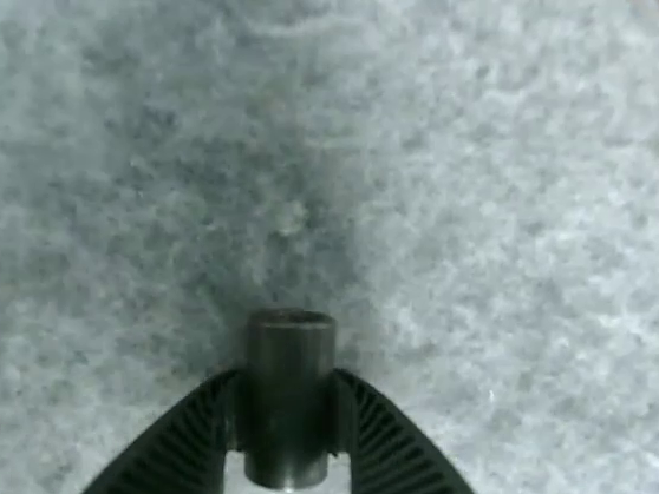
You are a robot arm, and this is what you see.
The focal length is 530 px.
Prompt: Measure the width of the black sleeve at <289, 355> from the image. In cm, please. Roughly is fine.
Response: 2

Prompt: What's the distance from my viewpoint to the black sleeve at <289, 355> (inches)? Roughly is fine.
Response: 4

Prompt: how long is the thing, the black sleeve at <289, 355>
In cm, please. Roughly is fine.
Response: 4

